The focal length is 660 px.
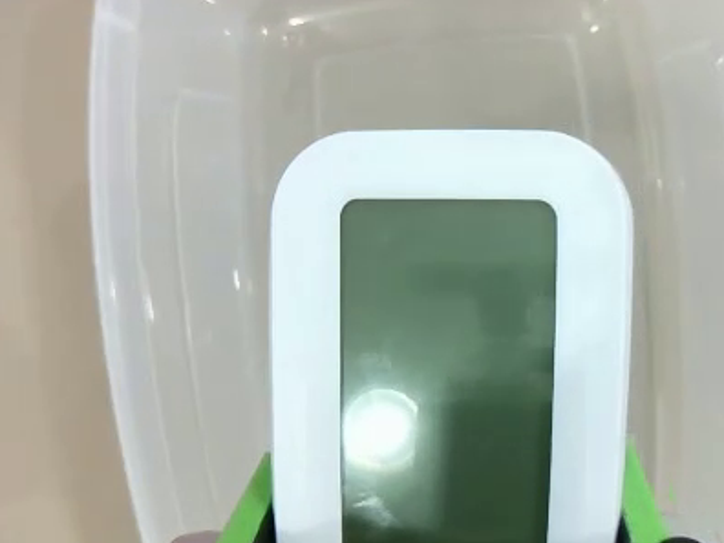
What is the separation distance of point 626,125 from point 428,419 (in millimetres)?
200

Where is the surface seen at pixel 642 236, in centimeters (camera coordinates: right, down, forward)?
(11.7, -1.5, 26.2)

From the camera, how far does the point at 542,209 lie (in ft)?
0.350

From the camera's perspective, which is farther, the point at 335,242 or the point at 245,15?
the point at 245,15

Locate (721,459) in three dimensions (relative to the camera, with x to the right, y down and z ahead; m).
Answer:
(0.139, 0.075, 0.227)

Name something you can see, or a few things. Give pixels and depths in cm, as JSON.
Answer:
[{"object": "bare white rectangular clock", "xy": [450, 414], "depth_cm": 10.8}]

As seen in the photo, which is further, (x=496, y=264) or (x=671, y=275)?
(x=671, y=275)

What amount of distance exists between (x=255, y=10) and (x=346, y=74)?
0.173 ft

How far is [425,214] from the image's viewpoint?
11.0 cm

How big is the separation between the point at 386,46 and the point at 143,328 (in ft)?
0.514

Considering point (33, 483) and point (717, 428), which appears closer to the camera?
point (717, 428)

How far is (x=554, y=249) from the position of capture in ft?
0.348

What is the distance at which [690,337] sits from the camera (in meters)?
0.253

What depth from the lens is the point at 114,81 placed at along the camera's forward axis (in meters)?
0.190

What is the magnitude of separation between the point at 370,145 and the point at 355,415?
4.6 centimetres

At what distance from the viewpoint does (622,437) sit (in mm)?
103

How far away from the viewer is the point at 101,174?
18.8 centimetres

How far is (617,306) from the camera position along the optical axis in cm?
10.3
